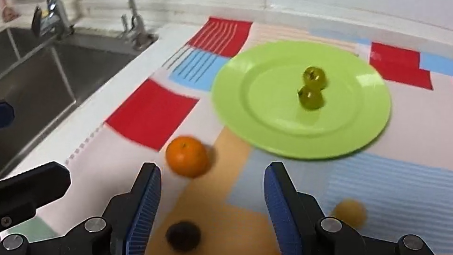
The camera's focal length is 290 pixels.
Which horizontal direction in the camera image points from the small orange fruit at (188, 159) toward the yellowish fruit at (350, 211): left or right? right
Suppose a lens blur is added that grows stronger with distance from the camera. Which of the tap at (136, 32) or the yellowish fruit at (350, 211) would be more blurred? the tap
If a point cloud filter discards everything nearer than a cutoff distance, which of the small orange fruit at (188, 159) or the tap at (136, 32) could survive while the other is cut? the tap
With x set to the yellowish fruit at (350, 211)'s center column, would img[:, x:] contain the small orange fruit at (188, 159)'s center? no
Assuming grippers parked at each side edge of the image and the closer one picks things up, will the right gripper pick up the tap at (136, 32)? no
